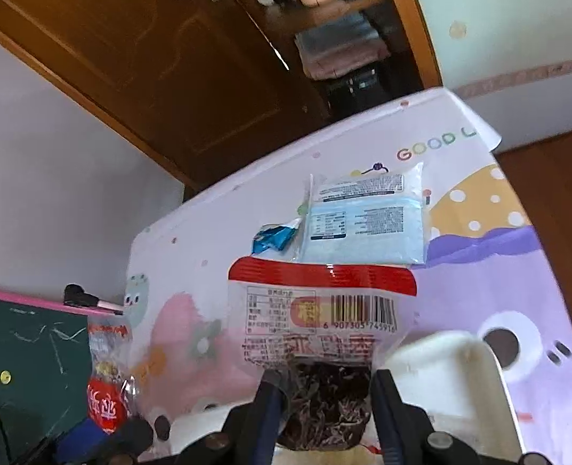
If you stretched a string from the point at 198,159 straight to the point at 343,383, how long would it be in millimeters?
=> 1743 millimeters
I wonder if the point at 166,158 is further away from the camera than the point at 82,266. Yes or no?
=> Yes
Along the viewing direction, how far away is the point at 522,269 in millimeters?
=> 254 millimeters
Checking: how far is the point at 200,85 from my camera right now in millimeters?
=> 1344 millimeters
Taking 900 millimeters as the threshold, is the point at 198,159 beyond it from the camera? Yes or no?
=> Yes
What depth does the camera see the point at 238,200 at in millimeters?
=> 521 millimeters
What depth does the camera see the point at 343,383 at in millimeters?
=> 114 millimeters
